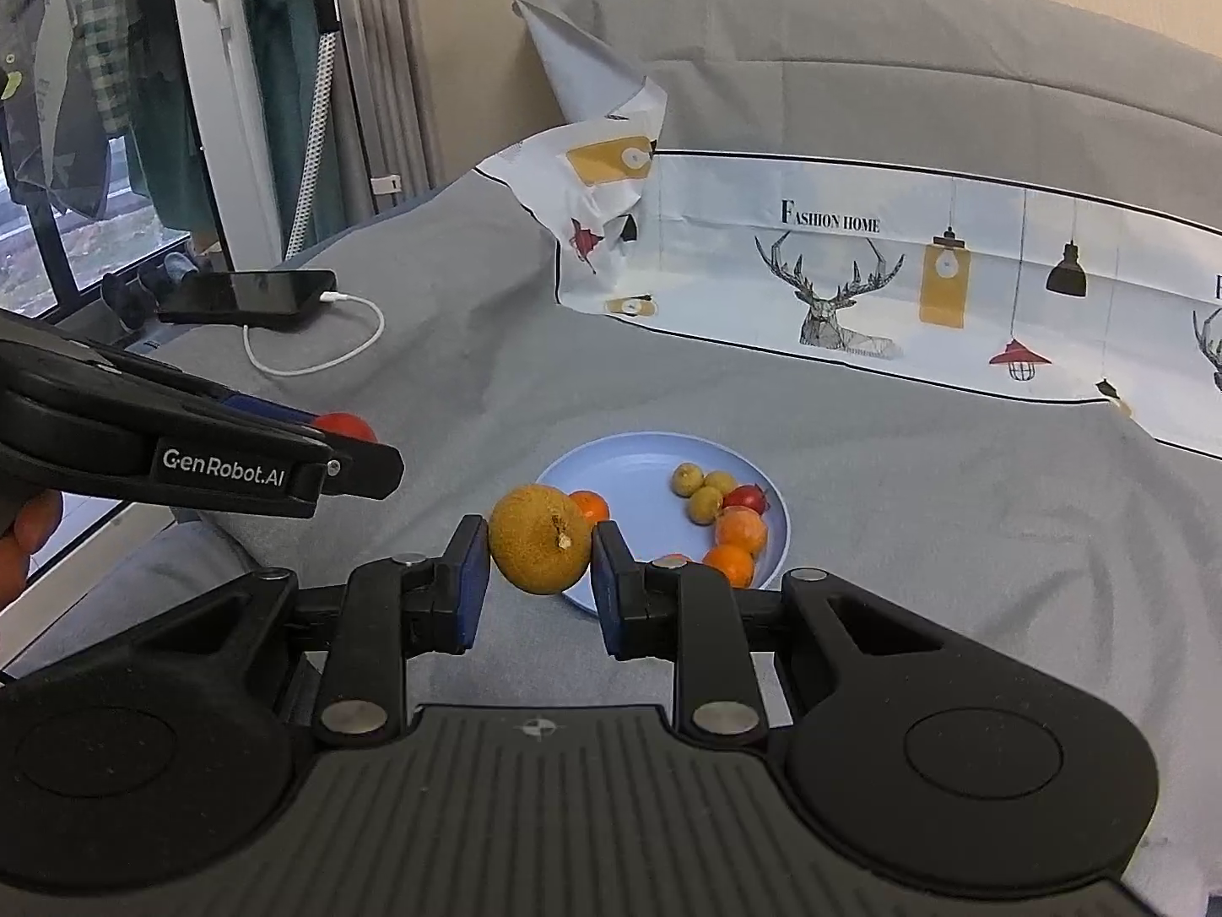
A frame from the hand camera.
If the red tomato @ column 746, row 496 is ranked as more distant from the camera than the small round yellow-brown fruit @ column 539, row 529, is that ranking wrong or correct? correct
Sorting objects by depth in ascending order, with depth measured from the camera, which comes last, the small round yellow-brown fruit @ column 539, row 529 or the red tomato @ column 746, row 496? the red tomato
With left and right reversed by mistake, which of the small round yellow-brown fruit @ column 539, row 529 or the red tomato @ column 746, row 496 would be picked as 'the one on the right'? the small round yellow-brown fruit
